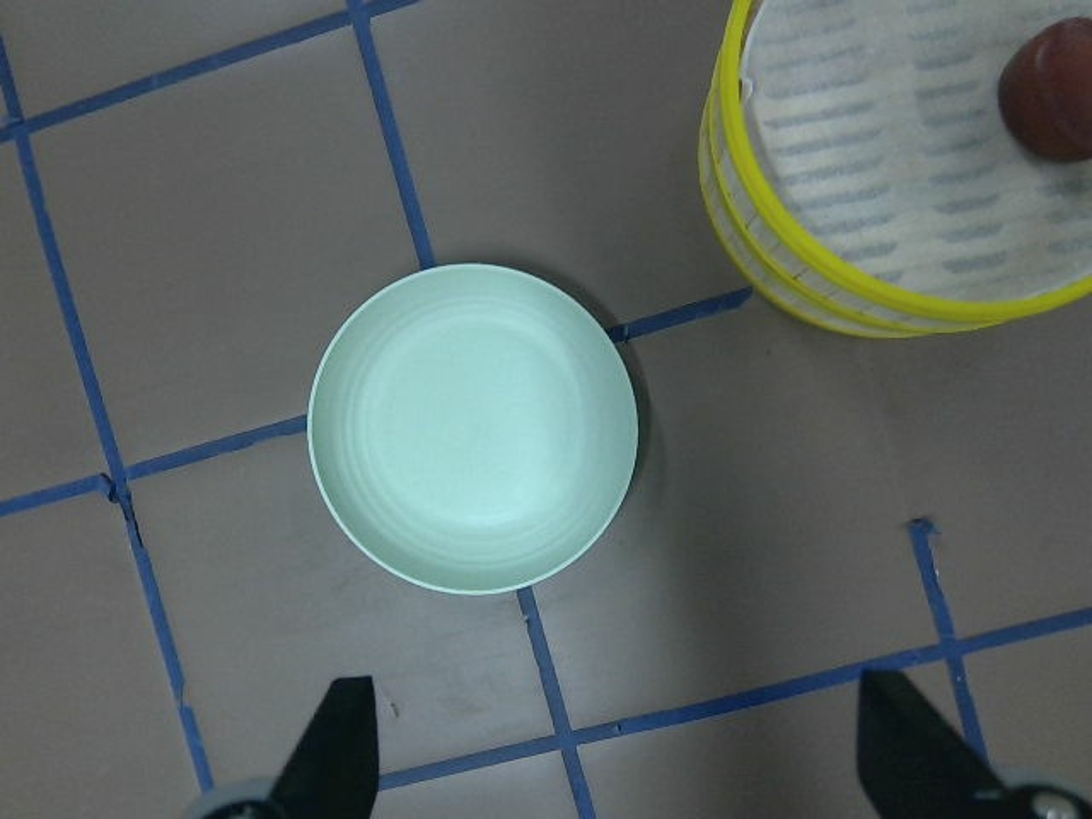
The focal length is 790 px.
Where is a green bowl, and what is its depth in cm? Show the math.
Position in the image: (471, 413)
Edges: (307, 429), (637, 429)
Size in pixels = 637 - 307 = 330 px
Real size ≈ 20.1 cm
Distance from the camera = focal length × real size / size in pixels = 790 × 20.1 / 330 = 48.1 cm
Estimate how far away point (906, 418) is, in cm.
47.4
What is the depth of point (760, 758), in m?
0.49
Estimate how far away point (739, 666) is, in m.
0.49
